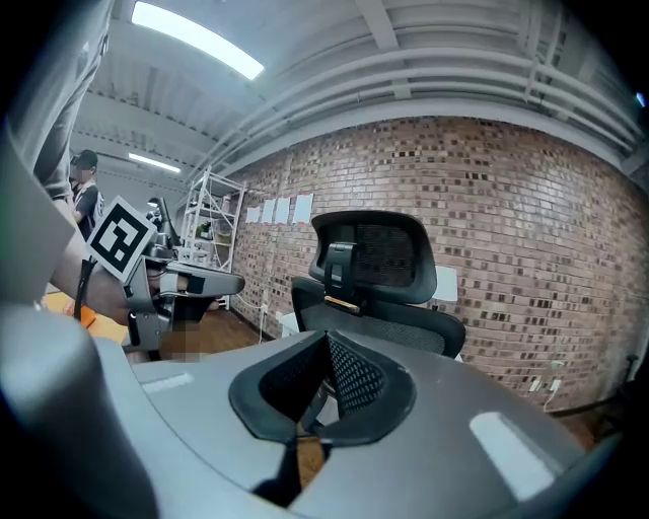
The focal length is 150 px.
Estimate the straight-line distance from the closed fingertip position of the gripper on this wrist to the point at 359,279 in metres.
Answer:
0.226

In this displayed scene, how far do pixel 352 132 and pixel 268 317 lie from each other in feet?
6.843

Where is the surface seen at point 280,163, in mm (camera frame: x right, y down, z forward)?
(-563, -1129, 1656)

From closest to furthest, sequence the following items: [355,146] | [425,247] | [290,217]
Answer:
[425,247]
[355,146]
[290,217]

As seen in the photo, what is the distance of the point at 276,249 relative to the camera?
155.0cm

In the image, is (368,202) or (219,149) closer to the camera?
(368,202)

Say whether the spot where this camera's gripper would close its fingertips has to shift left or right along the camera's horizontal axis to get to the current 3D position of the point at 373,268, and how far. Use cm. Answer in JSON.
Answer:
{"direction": "right", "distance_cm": 10.4}

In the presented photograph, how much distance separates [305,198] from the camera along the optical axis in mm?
1401

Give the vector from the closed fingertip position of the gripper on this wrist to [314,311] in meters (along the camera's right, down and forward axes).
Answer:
(-0.028, 0.115, 0.334)

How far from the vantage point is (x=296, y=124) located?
5.031 feet

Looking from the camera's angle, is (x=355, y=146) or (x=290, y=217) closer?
(x=355, y=146)

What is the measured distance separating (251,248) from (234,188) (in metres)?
1.012

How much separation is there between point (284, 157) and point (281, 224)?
0.875 m

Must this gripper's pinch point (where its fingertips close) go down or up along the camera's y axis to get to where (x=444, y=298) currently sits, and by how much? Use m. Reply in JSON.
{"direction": "down", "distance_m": 0.163}

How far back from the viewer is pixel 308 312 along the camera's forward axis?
1.545 ft

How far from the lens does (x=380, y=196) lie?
1.045m

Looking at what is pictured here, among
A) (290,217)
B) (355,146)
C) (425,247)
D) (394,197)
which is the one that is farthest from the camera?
(290,217)

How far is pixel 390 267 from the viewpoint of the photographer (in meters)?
0.288

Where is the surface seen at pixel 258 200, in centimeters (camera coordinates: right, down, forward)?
(-88.5, -72.2, 181.0)

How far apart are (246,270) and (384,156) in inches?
76.11

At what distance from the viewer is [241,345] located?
135.3 cm

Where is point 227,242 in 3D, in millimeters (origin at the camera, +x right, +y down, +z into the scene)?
(-1407, -188, 1945)

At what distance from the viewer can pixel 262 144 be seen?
1956mm

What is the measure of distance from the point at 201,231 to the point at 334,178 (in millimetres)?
1916

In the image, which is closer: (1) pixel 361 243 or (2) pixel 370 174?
(1) pixel 361 243

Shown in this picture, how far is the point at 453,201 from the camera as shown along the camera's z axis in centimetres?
78.4

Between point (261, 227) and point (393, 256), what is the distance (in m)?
1.736
